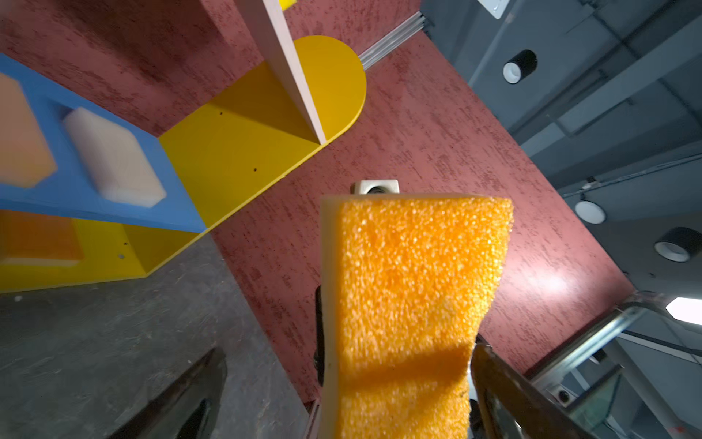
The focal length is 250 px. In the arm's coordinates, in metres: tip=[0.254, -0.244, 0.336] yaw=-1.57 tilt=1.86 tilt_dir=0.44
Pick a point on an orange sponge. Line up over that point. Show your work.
Orange sponge: at (413, 255)
Where the gripper would land: below the image
Error right in the image ≈ -0.019 m
Error up in the image ≈ -0.019 m (as if seen from straight overhead; perspective puts the point's pixel above the landing spot)
Image right, in the arm's axes = (cos(yaw), sin(yaw)) = (cos(-1.57), sin(-1.57)) = (0.001, -1.000)
Image up, in the arm's axes = (-sin(yaw), cos(yaw)) = (1.000, 0.001)
Move = error right × image right + error up × image up = -0.019 × (0.001, -1.000) + (-0.019) × (1.000, 0.001) = (-0.019, 0.019) m
Target = tip + move = (0.254, -0.244) + (-0.019, 0.019) = (0.235, -0.225) m
Length of the move = √((-0.019)² + 0.019²) = 0.027 m
Lined up already (within 0.02 m)? 0.027 ≥ 0.02, so no
